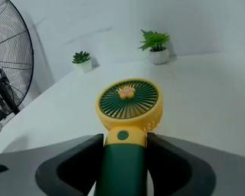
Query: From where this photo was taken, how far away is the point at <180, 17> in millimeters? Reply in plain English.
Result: Around 267 millimeters.
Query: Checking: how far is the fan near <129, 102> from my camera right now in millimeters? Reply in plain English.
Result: Looks like 116 millimeters.
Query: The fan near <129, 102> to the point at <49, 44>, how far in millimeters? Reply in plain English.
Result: Estimated: 593 millimeters.
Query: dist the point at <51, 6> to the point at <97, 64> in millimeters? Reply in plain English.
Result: That's roughly 335 millimeters.
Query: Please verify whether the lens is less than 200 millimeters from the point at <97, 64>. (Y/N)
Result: N
